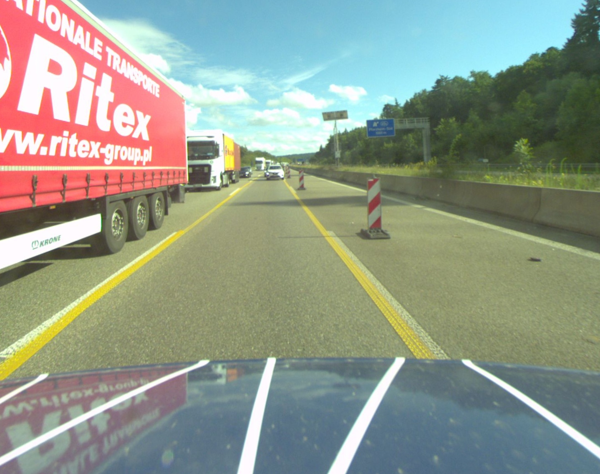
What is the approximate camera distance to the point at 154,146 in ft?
28.1

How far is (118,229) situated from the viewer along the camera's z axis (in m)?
7.01

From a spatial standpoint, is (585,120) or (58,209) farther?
(585,120)

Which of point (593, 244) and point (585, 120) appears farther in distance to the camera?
point (585, 120)

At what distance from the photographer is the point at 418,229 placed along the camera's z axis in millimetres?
9346

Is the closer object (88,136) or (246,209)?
(88,136)

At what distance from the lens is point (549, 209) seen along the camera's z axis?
900 cm

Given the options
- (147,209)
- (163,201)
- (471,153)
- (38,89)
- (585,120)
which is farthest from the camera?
(471,153)

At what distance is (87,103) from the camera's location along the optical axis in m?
5.32

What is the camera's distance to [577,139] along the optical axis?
40.1m

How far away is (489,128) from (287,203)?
4554 cm

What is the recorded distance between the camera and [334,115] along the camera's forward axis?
41.0 m

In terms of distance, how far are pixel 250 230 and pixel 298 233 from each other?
1.28m

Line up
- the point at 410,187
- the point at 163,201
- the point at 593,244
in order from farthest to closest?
the point at 410,187 → the point at 163,201 → the point at 593,244

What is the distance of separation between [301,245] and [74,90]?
4.95 m

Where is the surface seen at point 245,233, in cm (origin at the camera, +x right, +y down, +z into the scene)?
(-138, -10, 931)

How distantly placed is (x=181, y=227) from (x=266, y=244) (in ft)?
11.6

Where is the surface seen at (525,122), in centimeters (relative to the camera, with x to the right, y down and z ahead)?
(2581, -1328, 4425)

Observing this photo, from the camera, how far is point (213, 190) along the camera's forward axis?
24330 millimetres

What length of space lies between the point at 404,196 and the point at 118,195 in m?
13.4

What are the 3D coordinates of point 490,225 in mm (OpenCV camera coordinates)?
(4580, -333, 9720)

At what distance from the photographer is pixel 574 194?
8.96 m

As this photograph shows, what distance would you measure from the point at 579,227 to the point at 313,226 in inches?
218
